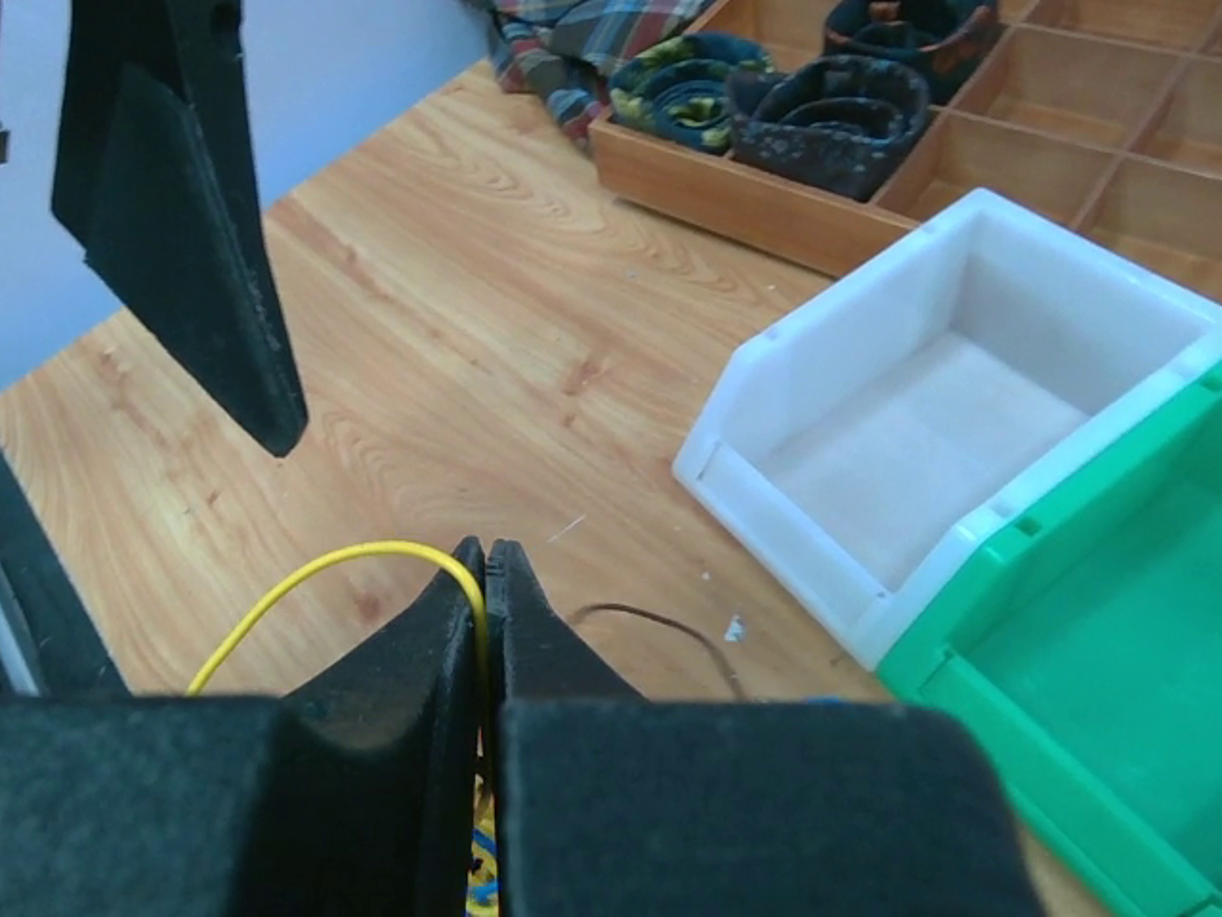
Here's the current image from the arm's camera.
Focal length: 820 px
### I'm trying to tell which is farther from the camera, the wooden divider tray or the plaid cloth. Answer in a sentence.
The plaid cloth is further away.

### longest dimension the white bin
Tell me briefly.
Probably 18.4cm.

